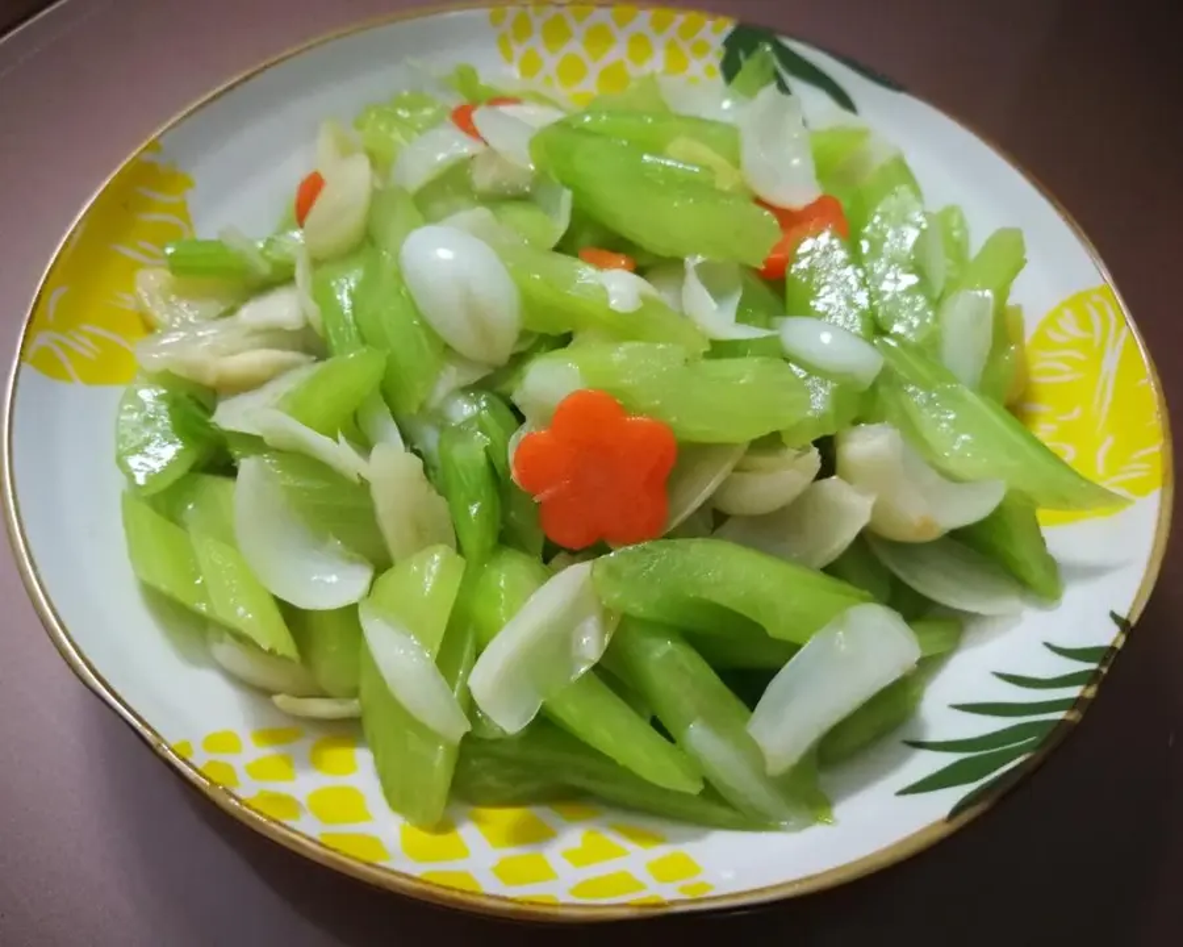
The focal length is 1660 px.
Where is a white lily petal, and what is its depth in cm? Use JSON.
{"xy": [831, 681], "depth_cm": 27.4}
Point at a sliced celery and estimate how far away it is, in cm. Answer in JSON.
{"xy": [383, 712], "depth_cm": 28.1}
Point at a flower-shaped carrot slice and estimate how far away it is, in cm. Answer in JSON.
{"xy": [597, 472], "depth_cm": 28.4}
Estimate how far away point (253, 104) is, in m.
0.362
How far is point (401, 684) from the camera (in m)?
0.274
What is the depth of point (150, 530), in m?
0.300
